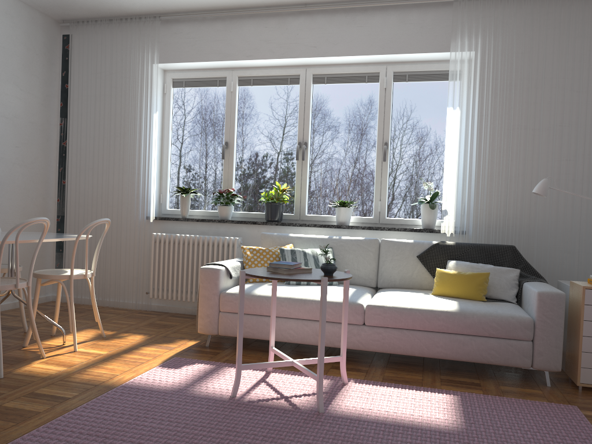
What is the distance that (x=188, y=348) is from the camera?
373 centimetres

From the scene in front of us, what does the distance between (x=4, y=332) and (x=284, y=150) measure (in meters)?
2.85

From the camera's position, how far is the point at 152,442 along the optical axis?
215 centimetres

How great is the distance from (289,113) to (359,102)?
0.68m

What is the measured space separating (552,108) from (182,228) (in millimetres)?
3418

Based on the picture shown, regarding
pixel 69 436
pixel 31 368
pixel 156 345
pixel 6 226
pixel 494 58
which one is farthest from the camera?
pixel 6 226

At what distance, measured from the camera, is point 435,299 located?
3518 millimetres

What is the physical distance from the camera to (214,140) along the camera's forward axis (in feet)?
17.0

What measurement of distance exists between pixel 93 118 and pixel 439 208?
11.5 ft

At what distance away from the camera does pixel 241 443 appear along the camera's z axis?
218 centimetres

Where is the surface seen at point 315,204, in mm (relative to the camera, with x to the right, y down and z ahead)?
(186, -250, 4935)

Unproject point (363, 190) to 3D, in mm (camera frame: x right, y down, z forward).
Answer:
(638, -380, 4814)

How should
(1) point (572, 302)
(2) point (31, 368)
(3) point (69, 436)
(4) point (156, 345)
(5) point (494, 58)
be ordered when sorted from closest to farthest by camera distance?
(3) point (69, 436) → (2) point (31, 368) → (1) point (572, 302) → (4) point (156, 345) → (5) point (494, 58)

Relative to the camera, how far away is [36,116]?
5.08 meters

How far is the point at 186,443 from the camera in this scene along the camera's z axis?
7.12 ft

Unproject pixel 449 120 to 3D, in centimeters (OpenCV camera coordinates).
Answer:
(129, -93, 431)

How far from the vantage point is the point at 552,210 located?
4.11m

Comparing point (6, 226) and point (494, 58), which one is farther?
point (6, 226)

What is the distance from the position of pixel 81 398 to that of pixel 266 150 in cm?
304

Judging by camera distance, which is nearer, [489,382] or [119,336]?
[489,382]

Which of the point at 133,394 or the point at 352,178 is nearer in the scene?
the point at 133,394

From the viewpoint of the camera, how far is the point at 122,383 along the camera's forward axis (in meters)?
2.92

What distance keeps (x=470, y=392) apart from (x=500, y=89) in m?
2.51
